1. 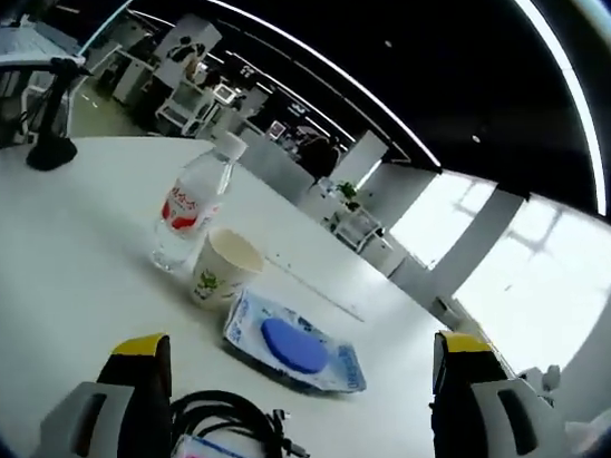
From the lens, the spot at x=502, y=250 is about 6.9 feet away.
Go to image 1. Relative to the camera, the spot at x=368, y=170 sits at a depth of 18.5 feet.
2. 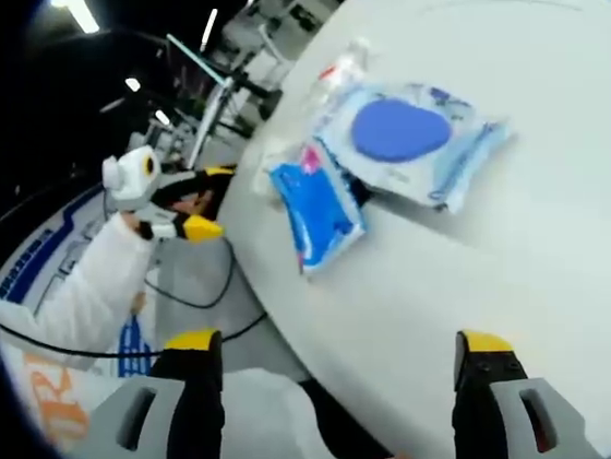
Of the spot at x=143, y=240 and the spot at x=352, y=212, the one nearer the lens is the spot at x=352, y=212.
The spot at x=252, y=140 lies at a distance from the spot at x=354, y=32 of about 1.3 feet.
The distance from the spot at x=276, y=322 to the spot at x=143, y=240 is 0.8 feet.
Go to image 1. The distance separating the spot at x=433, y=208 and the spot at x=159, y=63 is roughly 16.4 feet.
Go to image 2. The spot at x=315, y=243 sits 0.7 feet from the camera.
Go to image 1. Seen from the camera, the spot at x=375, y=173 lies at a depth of 19.8 feet.
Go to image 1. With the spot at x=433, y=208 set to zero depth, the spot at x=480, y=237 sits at -4.1 feet.
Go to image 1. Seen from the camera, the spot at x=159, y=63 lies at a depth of 7.3 feet.
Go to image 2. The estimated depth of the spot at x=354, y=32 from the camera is 1.2 feet.
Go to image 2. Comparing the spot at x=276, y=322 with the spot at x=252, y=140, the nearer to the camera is the spot at x=276, y=322.
